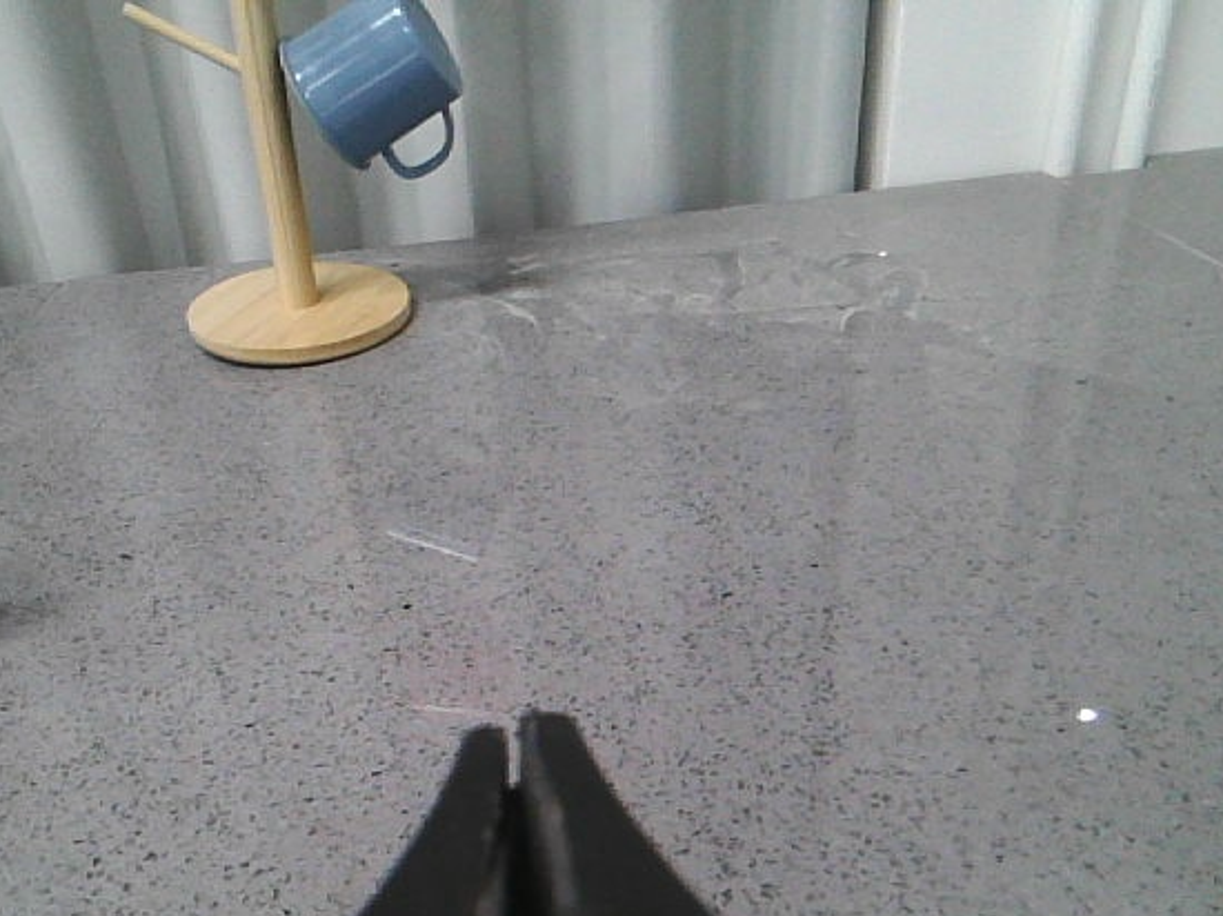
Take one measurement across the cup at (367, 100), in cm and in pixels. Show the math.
Real size: about 7.8 cm
Edge pixels: (319, 128), (450, 53)
Size in pixels = sqrt((450 - 319)^2 + (128 - 53)^2) = 151 px
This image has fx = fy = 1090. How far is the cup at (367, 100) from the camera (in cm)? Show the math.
Distance = focal length * real size / size in pixels = 1090 * 7.8 / 151 = 56.3 cm
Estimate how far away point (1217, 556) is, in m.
0.384
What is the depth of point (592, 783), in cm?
9.8
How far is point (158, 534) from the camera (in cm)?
45.1
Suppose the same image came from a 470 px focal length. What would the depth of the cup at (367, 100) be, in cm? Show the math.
Distance = focal length * real size / size in pixels = 470 * 7.8 / 151 = 24.3 cm
